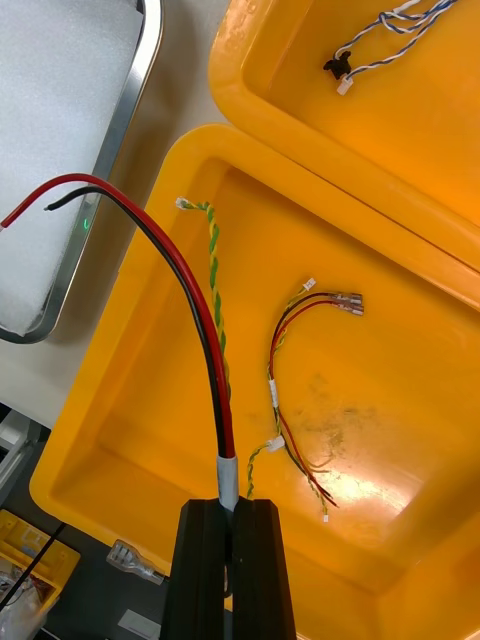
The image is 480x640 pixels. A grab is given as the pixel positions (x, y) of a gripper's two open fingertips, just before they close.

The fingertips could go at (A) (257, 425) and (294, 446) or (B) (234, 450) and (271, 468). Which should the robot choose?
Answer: B

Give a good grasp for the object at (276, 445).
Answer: [[239, 445], [270, 460]]

